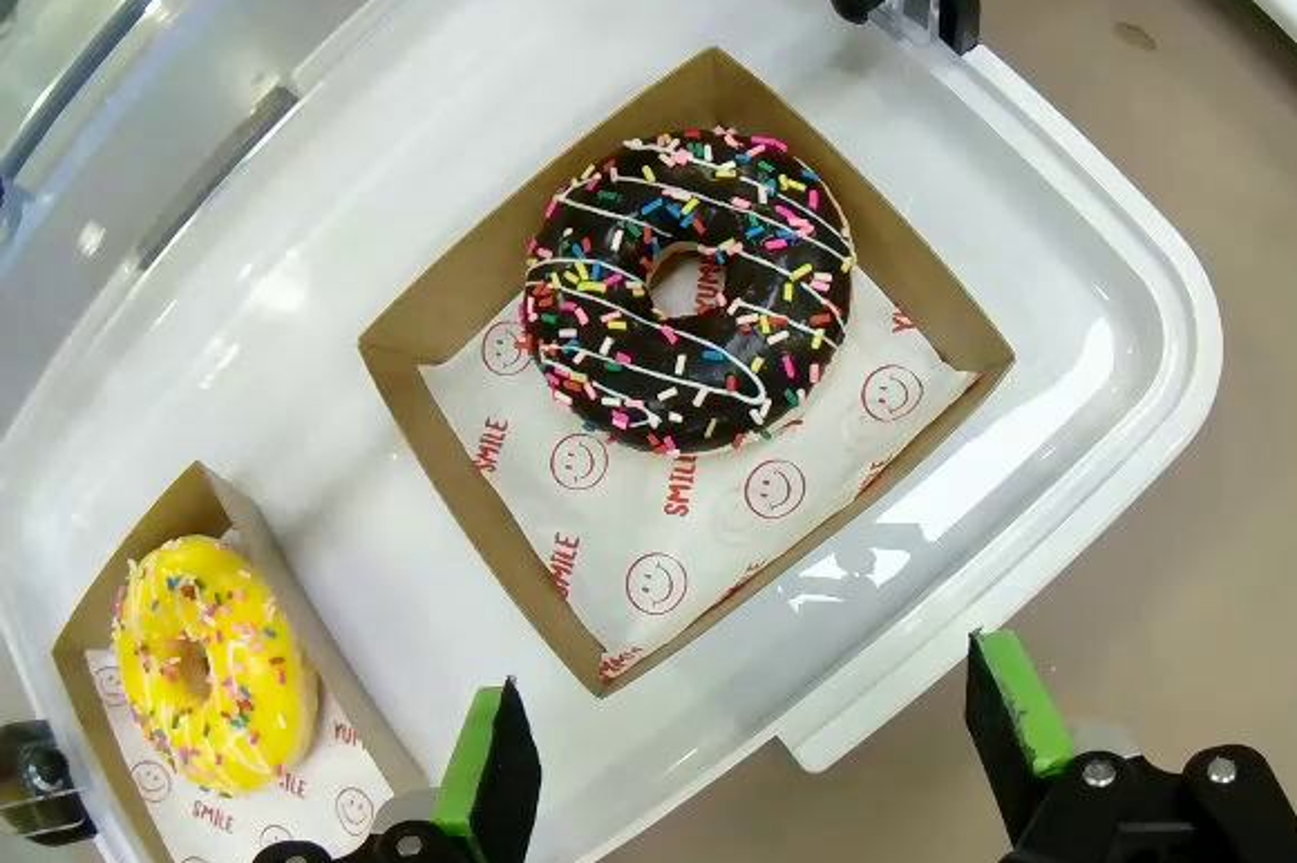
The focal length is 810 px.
Cropping in from just one edge, from which edge, bottom or top, would the yellow donut at (x=220, y=687) survive longer than the sprinkled chocolate donut at (x=694, y=383)? Answer: Top
With the origin at the sprinkled chocolate donut at (x=694, y=383) and x increasing to the left in the image, is the yellow donut at (x=220, y=687)'s x coordinate positive or negative? Answer: Positive
As a shutter curtain closes across the frame starting from the right, which is hidden last, the yellow donut at (x=220, y=687) or the sprinkled chocolate donut at (x=694, y=383)? Answer: The yellow donut
